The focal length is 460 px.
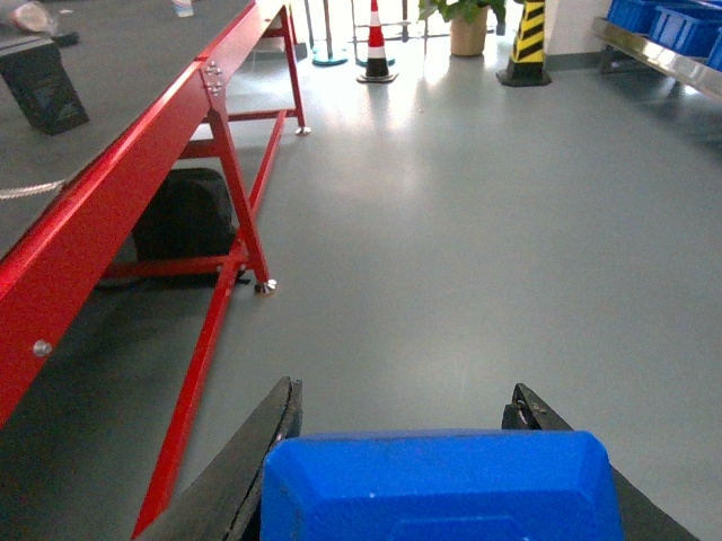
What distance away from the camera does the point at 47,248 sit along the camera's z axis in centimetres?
54.0

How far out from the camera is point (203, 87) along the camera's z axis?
3.570 ft

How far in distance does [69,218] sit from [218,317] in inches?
32.19

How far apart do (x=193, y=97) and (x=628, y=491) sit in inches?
44.86

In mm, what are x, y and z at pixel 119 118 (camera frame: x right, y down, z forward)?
(-453, -297, 819)

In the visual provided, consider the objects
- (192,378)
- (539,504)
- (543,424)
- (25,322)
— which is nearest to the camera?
(539,504)

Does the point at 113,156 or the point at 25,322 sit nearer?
the point at 25,322

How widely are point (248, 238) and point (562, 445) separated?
1.49 metres

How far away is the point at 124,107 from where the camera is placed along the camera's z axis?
0.86 meters

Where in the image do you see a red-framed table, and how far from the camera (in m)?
(124, 170), 0.719 m

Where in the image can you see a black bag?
(186, 220)

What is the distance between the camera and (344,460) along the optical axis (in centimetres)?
6.0

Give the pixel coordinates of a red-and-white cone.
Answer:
(375,45)

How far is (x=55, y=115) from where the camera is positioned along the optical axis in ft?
2.52

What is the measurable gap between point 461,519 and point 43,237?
0.64m

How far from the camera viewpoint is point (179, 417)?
1.10m

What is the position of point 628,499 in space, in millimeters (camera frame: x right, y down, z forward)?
(38, 32, 66)

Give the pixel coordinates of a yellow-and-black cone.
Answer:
(528, 40)

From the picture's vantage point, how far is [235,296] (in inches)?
64.89

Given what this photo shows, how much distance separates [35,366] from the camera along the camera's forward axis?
1.652ft

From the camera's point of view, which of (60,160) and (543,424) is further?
(60,160)
